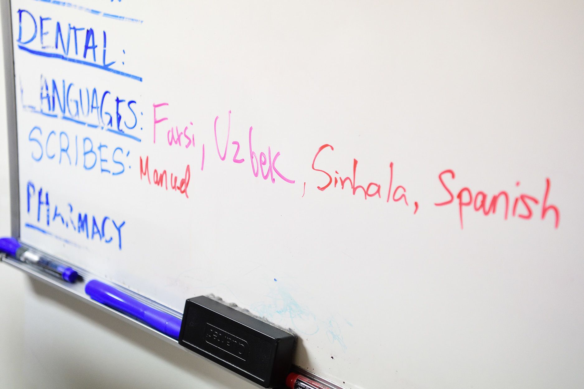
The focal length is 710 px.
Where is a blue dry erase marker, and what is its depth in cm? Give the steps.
Location: (133, 307)
Edge pixels: (85, 285), (180, 330)
Span in the image = √((180 - 85)² + (330 - 285)²) = 105 px
Actual span ≈ 10.4 cm
Depth = focal length × actual span / span in the image = 710 × 10.4 / 105 = 70.3 cm
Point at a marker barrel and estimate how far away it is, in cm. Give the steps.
Location: (47, 264)
Edge pixels: (17, 250), (76, 278)
Span in the image = √((76 - 17)² + (278 - 250)²) = 65 px
Actual span ≈ 7.3 cm
Depth = focal length × actual span / span in the image = 710 × 7.3 / 65 = 79.7 cm
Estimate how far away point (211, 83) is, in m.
0.63
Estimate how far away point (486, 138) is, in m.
0.51
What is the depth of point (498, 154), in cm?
50.3
